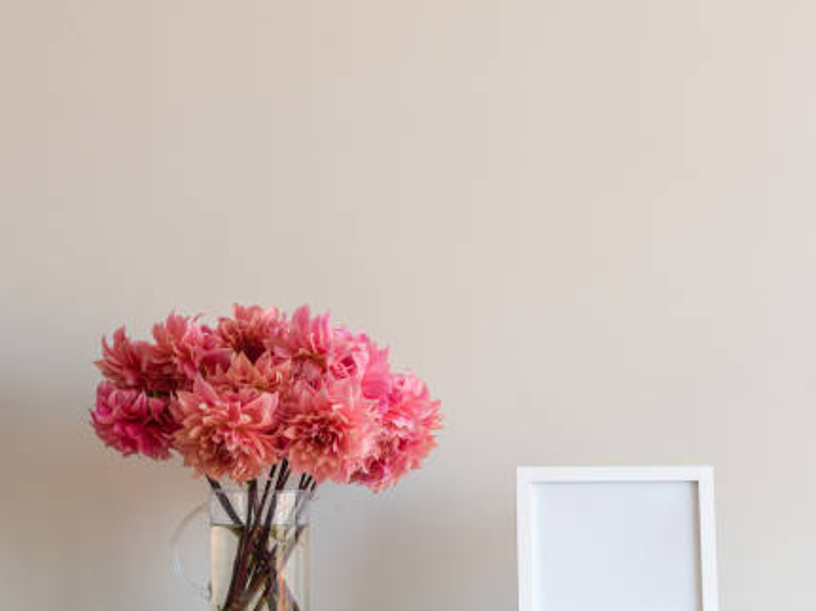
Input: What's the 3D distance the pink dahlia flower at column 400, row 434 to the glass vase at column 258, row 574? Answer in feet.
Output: ~0.7 ft.
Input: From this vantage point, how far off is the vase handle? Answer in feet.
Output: ~7.2 ft.
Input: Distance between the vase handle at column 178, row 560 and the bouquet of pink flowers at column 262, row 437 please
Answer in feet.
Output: ~1.1 ft.
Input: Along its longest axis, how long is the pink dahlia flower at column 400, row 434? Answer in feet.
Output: ~0.4 ft.
